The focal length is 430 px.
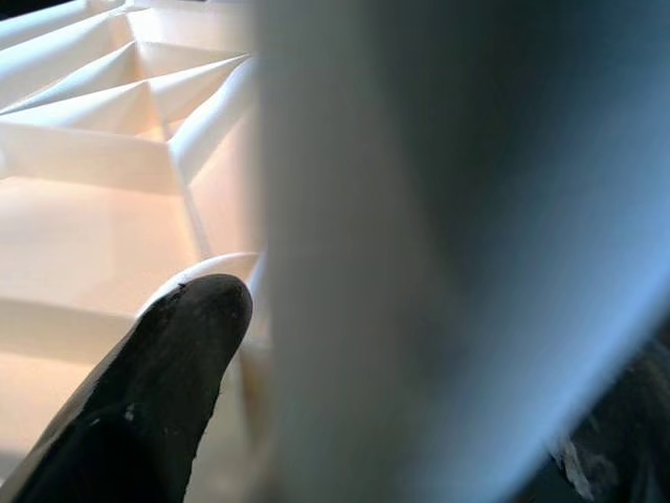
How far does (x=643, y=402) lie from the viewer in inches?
2.42

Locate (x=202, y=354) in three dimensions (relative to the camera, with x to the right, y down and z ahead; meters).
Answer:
(-0.025, 0.020, 0.078)

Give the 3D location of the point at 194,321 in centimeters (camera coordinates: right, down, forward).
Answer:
(-2.5, 1.3, 7.3)

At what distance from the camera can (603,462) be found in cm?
6.3

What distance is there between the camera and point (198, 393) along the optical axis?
8.0 centimetres

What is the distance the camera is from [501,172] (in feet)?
0.399

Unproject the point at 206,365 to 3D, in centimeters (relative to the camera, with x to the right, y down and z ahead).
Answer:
(-2.5, 2.3, 8.1)

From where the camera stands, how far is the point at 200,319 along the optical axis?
2.92 inches

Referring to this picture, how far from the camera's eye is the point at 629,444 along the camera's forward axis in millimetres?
61

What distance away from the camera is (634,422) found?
6.2cm

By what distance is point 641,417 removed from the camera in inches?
2.40

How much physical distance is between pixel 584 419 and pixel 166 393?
0.067 metres

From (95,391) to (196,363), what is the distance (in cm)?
1.8

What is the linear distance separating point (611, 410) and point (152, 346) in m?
0.073

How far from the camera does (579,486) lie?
6.4 cm
